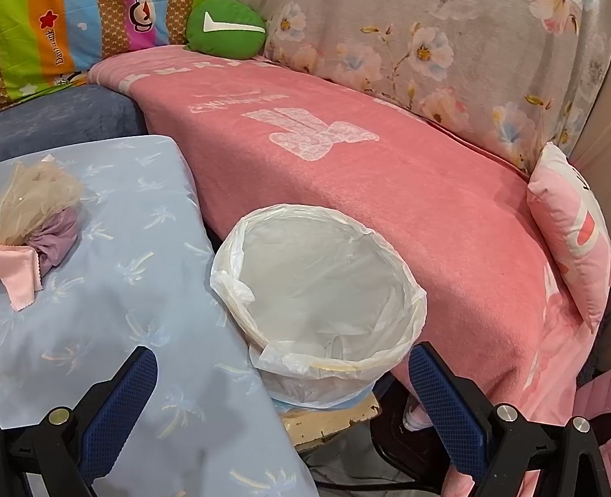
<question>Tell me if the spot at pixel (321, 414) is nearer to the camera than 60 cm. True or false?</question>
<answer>True</answer>
